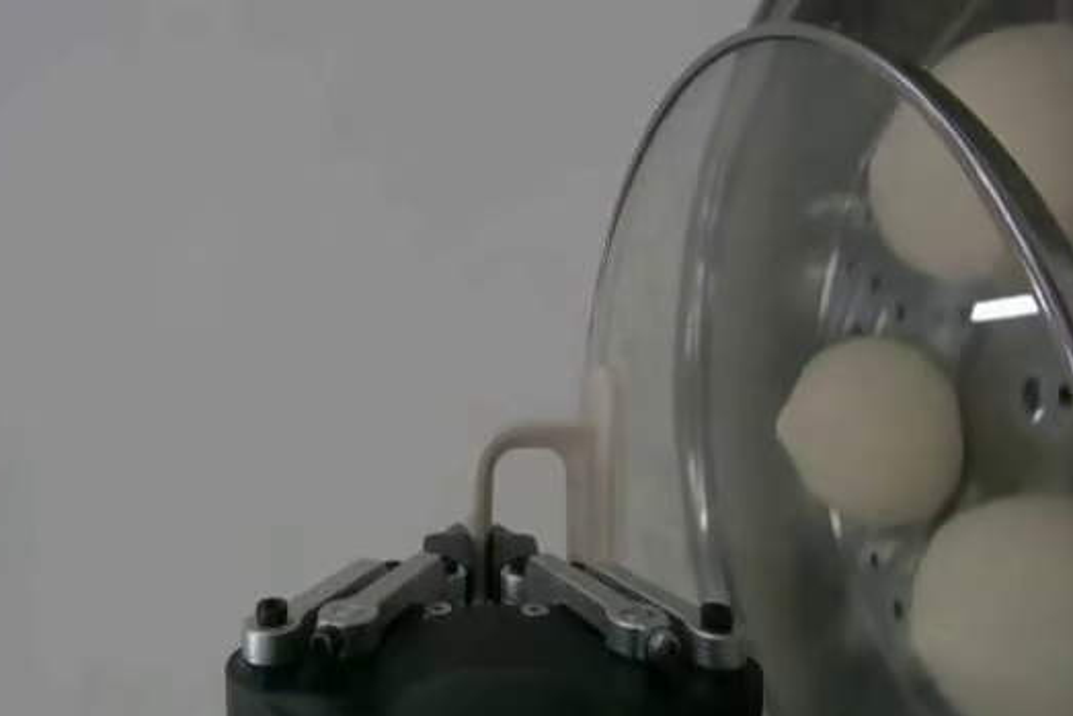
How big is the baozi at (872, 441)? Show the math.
Actual span ≈ 6.5 cm
Opposite edges: (835, 510), (923, 349)
Apparent span = √((923 − 835)² + (510 − 349)²) = 183 px
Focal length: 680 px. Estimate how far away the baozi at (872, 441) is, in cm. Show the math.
Depth = focal length × actual span ÷ apparent span = 680 × 6.5 ÷ 183 = 24.2 cm
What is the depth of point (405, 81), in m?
0.505
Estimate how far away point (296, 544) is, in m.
0.485
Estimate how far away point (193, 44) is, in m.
0.502
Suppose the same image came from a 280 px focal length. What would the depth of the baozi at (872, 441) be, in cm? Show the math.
Depth = focal length × actual span ÷ apparent span = 280 × 6.5 ÷ 183 = 9.9 cm
